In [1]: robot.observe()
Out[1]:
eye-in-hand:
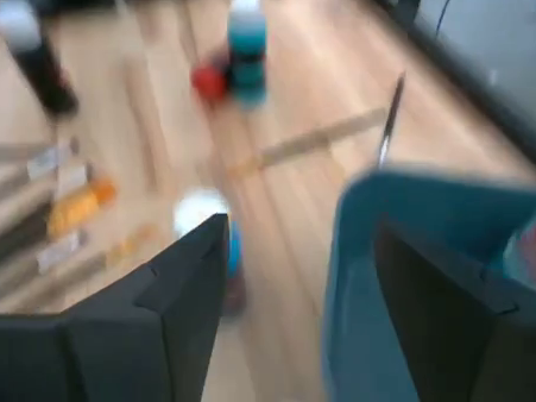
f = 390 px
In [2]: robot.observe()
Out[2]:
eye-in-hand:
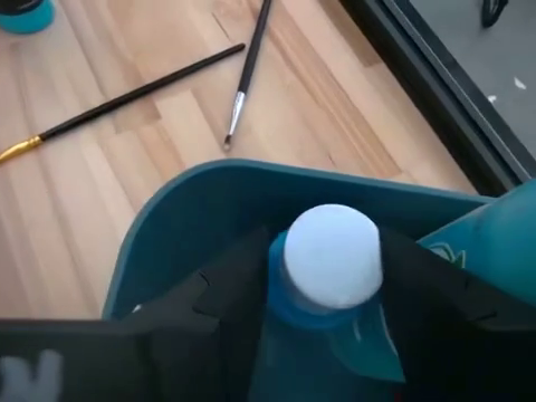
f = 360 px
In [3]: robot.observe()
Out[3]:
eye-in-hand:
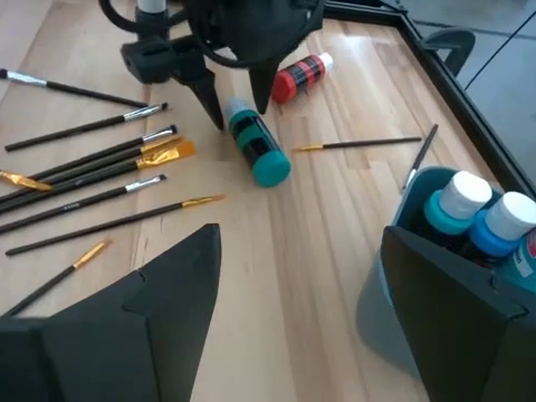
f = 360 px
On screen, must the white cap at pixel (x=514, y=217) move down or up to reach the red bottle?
up
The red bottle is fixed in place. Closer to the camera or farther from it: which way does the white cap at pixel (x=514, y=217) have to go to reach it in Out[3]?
farther
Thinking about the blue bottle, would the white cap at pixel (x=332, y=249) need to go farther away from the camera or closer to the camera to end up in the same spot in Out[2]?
farther
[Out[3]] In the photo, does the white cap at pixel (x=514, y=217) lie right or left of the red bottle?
right
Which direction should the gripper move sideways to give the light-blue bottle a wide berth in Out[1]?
right
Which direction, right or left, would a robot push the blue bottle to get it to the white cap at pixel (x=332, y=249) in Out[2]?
right
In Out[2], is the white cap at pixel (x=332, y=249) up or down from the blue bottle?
down
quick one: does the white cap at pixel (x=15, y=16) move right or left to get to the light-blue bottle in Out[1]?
right
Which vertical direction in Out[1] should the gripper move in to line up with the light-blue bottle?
up
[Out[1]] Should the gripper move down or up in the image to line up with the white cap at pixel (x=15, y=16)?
up
